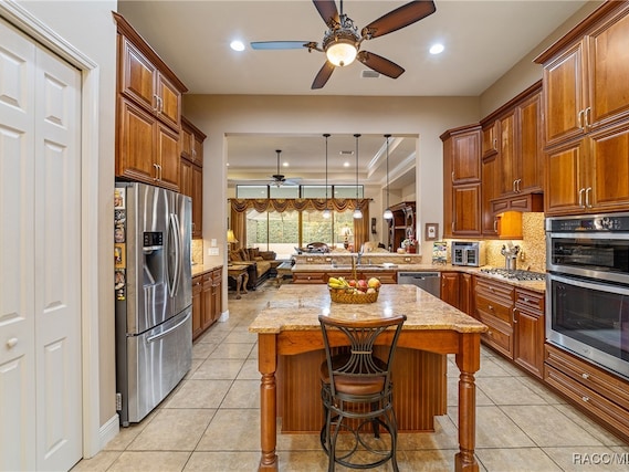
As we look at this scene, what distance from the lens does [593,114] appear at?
2.34 meters

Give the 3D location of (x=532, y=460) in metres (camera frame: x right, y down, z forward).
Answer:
(1.36, 1.41, 2.01)

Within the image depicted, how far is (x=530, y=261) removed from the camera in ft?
12.9

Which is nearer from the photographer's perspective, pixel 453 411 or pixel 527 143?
pixel 453 411

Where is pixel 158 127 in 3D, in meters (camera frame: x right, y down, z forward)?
(-1.42, -0.98, 2.75)

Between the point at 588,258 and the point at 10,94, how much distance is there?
3756mm

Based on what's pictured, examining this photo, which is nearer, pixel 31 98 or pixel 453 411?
pixel 31 98

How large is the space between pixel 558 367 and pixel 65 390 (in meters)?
3.62

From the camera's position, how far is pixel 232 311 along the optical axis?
18.7 feet

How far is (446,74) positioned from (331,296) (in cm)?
371

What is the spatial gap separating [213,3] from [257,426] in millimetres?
3700

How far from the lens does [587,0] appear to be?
9.86 ft

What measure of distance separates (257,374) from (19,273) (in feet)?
7.37

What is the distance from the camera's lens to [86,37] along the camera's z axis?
1.92 m

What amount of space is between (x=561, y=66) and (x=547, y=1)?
3.02ft

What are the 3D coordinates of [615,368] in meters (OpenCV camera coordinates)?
(2.01, 0.89, 2.17)

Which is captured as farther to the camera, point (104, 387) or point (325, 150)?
point (325, 150)

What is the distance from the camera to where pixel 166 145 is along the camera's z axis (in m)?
2.87

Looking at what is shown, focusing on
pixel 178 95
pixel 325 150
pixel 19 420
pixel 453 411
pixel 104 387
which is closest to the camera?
pixel 19 420

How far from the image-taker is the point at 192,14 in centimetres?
301

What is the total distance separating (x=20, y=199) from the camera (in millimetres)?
1505

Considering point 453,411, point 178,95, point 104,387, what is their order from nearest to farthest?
point 104,387, point 453,411, point 178,95

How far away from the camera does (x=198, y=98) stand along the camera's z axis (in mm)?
4764
